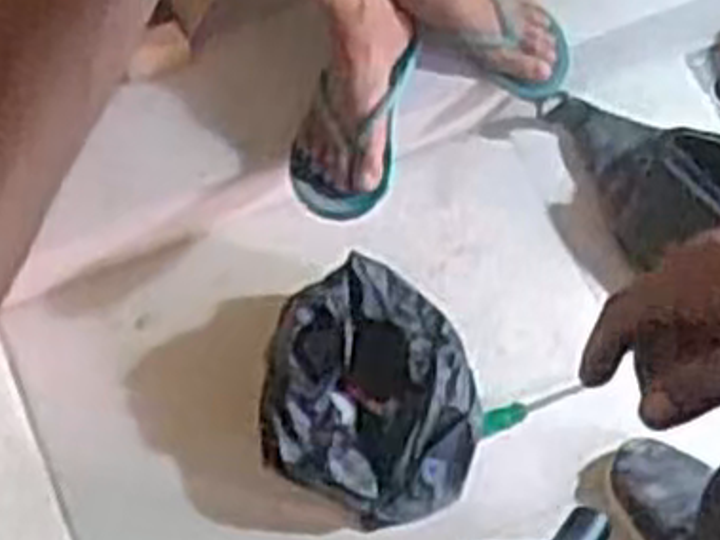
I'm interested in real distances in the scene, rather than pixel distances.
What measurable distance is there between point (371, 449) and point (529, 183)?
36.4 centimetres

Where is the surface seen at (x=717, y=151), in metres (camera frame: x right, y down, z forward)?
(0.402, -0.133, 1.519)

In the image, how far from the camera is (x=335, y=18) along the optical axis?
1431 millimetres

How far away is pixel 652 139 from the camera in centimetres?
153.9

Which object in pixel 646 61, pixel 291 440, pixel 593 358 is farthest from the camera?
pixel 646 61

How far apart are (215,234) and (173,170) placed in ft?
0.274

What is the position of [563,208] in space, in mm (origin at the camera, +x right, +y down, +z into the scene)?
(231, -70, 1553)

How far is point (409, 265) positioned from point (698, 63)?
43.3 cm

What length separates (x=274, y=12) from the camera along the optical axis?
1466 millimetres

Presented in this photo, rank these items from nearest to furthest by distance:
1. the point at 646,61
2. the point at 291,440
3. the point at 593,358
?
1. the point at 593,358
2. the point at 291,440
3. the point at 646,61

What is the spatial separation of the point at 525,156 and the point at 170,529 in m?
0.564

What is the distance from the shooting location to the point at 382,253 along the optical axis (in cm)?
150.3

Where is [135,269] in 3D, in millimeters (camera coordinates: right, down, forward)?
(-241, -2, 1514)

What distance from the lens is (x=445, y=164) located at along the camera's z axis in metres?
1.536

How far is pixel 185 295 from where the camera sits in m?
1.516

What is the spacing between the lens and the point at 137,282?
151.1 cm

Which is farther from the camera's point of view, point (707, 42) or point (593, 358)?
point (707, 42)

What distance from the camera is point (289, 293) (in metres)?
1.531

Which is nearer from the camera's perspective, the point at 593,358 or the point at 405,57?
the point at 593,358

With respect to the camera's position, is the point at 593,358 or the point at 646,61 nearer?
the point at 593,358

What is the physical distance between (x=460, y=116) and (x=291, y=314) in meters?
0.298

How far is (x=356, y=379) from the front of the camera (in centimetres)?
142.2

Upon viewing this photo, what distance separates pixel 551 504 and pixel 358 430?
0.212 metres
